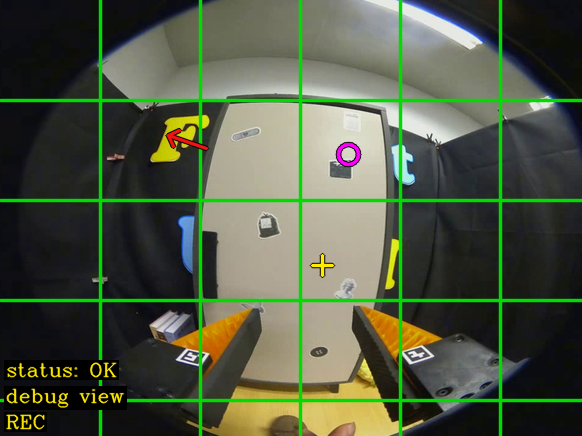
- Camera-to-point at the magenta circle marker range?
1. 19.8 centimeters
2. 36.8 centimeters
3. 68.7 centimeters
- 2
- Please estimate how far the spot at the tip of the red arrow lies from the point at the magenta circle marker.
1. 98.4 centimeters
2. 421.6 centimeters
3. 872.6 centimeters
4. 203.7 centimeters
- 1
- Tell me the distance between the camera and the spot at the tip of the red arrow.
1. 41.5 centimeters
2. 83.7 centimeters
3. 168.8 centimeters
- 2
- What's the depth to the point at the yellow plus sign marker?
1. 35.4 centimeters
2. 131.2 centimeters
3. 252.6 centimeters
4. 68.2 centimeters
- 1
